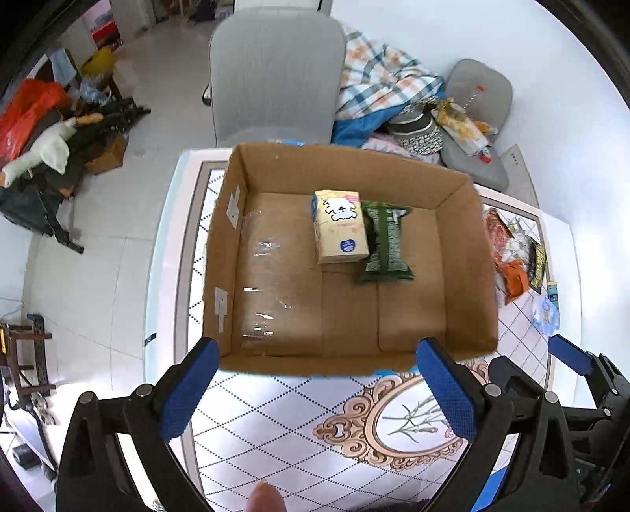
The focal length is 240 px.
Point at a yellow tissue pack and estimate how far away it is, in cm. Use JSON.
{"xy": [340, 223], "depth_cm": 30.8}
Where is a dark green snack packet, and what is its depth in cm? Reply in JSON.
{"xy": [386, 242], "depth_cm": 30.8}
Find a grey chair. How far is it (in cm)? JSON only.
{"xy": [275, 74], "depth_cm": 52.0}
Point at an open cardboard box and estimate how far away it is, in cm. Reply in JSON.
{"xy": [468, 251], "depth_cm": 30.4}
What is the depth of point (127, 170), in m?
1.08
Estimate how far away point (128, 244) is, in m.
1.00
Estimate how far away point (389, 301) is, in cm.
34.0
